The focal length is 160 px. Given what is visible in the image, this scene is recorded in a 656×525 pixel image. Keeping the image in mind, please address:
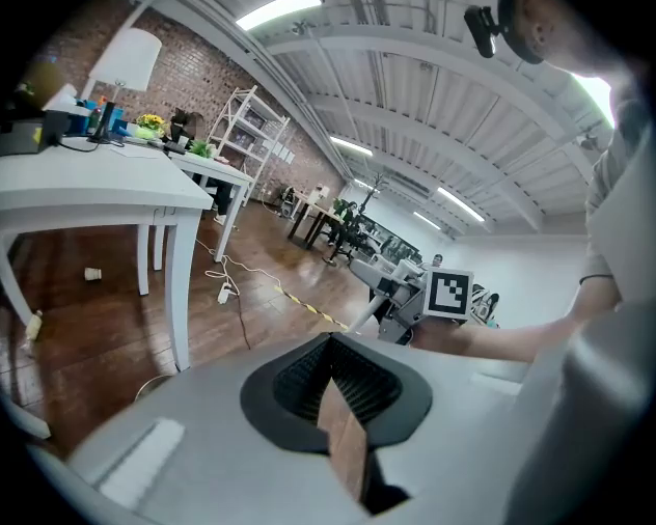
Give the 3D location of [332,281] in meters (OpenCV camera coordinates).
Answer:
(0.066, 0.271, 2.191)

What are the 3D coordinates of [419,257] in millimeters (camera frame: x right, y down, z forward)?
(3054, -140, 4791)

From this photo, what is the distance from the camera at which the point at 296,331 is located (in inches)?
42.60

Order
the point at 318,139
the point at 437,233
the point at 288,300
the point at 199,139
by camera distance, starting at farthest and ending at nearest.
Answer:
1. the point at 437,233
2. the point at 318,139
3. the point at 199,139
4. the point at 288,300

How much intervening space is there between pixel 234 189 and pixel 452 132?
4.401m

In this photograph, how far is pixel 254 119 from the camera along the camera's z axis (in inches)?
89.35

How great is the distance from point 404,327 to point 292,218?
4501mm

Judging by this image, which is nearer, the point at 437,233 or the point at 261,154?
the point at 261,154

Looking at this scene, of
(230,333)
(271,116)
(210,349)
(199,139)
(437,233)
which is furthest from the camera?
(437,233)

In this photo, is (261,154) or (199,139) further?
(261,154)

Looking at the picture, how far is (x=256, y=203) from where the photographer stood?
3776 mm

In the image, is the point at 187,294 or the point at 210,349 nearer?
the point at 187,294

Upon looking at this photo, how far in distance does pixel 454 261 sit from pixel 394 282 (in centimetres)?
556.5

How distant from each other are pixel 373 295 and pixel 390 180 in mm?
5301

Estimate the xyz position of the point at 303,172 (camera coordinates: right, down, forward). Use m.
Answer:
(-0.774, -2.855, 4.521)

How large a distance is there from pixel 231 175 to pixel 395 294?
3.794ft

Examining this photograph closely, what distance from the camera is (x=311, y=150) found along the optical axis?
4176 mm

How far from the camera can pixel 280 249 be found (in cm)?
216.9

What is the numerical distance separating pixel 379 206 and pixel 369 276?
17.752ft

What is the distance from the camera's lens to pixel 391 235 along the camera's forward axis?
5028 millimetres

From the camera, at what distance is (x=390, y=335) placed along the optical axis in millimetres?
220

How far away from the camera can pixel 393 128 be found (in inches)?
83.50

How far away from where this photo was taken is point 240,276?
1.239 m
